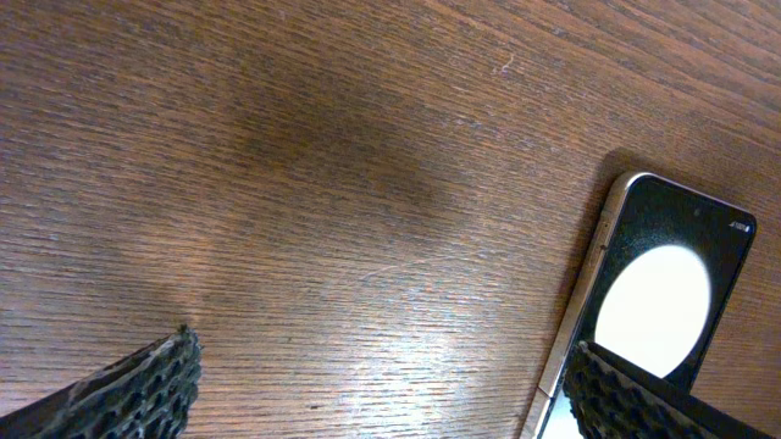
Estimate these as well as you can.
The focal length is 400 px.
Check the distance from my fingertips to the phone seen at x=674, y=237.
11.5 centimetres.

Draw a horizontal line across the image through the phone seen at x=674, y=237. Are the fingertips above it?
No.

